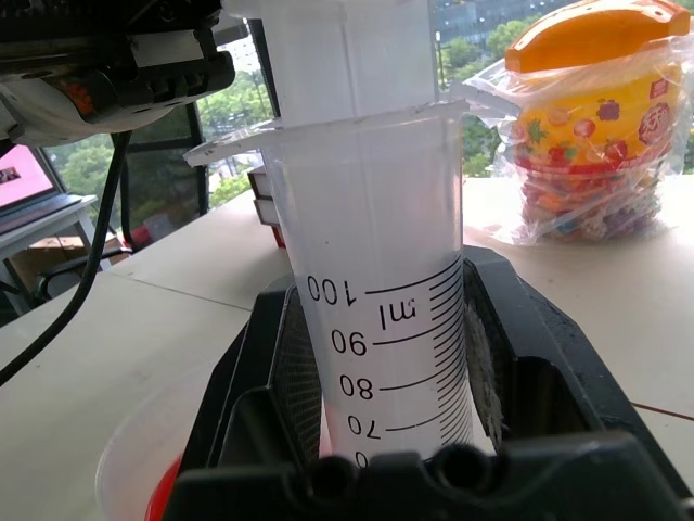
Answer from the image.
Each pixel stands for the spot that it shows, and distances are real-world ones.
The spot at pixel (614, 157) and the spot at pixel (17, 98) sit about 408 mm from each other.
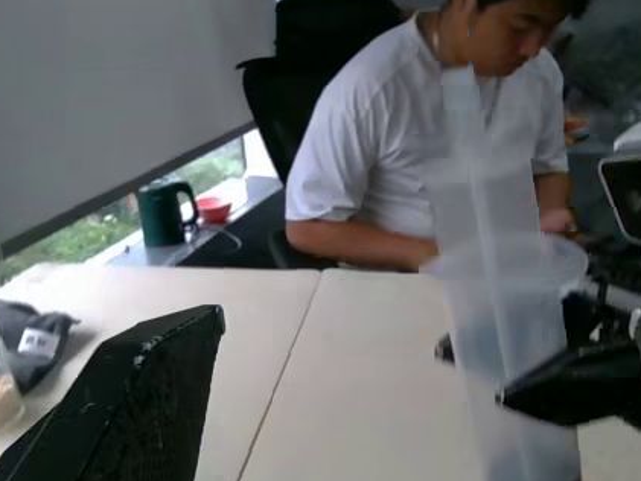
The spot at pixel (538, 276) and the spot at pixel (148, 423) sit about 148 mm from each other.
